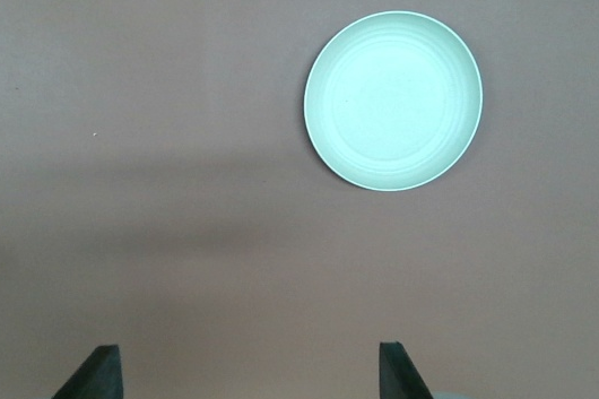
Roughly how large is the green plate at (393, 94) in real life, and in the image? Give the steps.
Real size ≈ 22.6 cm
Edges: (393, 11), (393, 190)
Apparent size = 190 - 11 = 179 px
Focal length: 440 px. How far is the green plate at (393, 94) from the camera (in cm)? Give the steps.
Distance = focal length × real size / apparent size = 440 × 22.6 / 179 = 55.6 cm
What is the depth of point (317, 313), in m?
0.643
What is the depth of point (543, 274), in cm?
61.6
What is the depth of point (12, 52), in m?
0.580
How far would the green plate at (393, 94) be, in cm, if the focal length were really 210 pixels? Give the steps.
Distance = focal length × real size / apparent size = 210 × 22.6 / 179 = 26.5 cm
